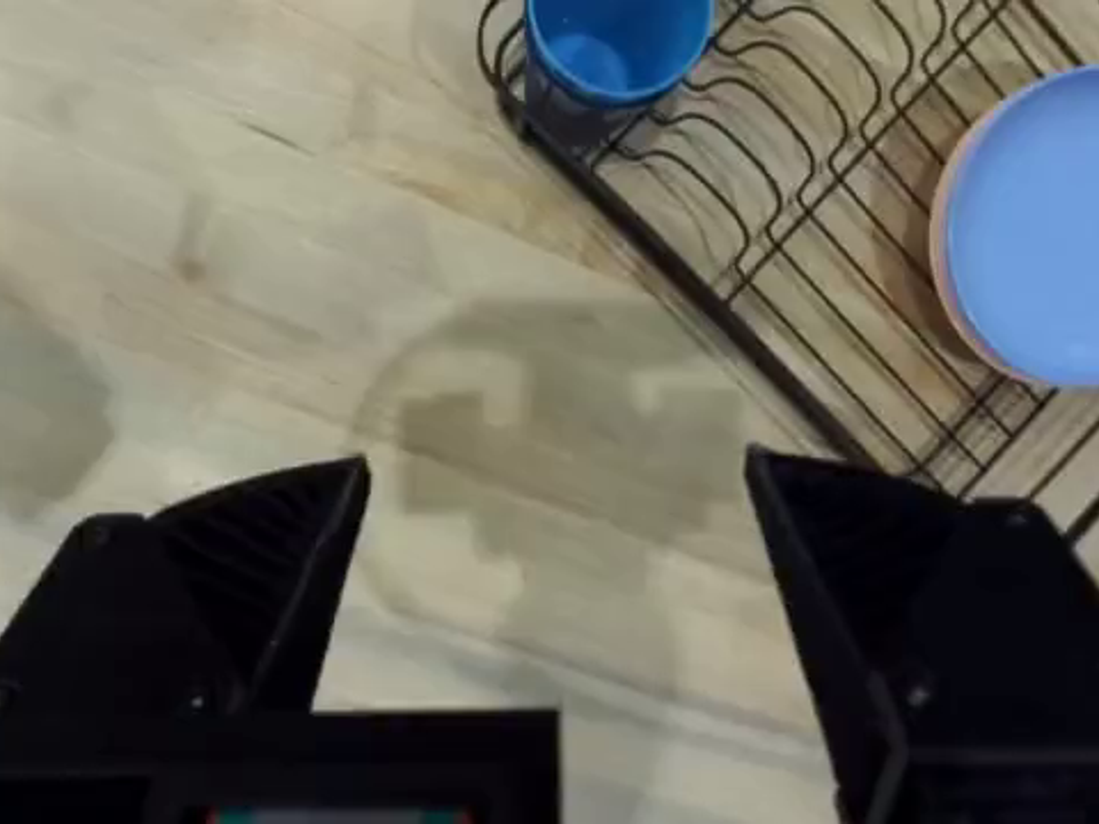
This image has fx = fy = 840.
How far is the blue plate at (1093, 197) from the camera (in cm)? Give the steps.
Physical size: about 17.7 cm
Opposite edges: (1092, 67), (1092, 385)
Apparent size = 385 - 67 = 318 px
Depth = focal length * physical size / apparent size = 840 * 17.7 / 318 = 46.8 cm
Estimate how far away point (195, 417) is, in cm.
46.0
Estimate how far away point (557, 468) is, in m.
0.491
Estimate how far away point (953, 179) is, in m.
0.457
